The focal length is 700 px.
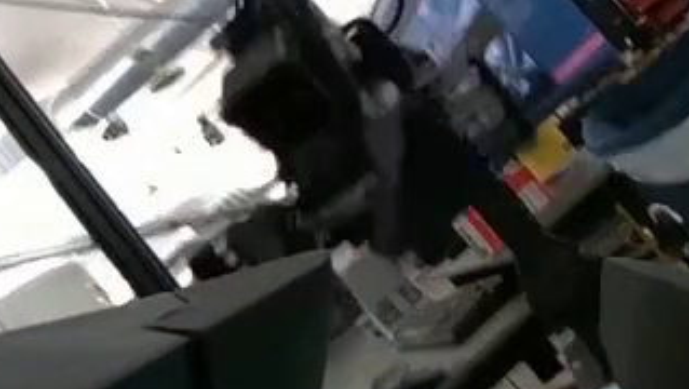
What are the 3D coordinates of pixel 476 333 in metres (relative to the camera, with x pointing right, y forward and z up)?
(0.222, 1.164, -0.232)

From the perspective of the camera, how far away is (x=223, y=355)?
6.5 cm

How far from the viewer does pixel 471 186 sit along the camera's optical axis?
13.68 inches

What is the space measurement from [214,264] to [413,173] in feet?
0.37

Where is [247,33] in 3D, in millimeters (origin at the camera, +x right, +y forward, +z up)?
(-52, 385, 88)

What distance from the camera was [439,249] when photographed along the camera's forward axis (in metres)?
0.33

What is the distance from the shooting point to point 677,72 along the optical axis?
0.48m

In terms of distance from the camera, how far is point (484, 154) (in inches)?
14.02

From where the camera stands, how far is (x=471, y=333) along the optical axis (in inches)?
46.72

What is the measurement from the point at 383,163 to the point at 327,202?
0.150ft

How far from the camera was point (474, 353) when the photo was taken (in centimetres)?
108.2

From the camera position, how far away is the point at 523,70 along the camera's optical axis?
1.21 meters

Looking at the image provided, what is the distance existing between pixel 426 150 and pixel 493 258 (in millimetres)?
980

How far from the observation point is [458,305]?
4.345 feet

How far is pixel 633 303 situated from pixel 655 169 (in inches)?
11.61

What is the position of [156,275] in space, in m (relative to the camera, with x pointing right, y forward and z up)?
(-0.218, 0.843, -0.094)

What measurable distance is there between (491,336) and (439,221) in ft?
2.65
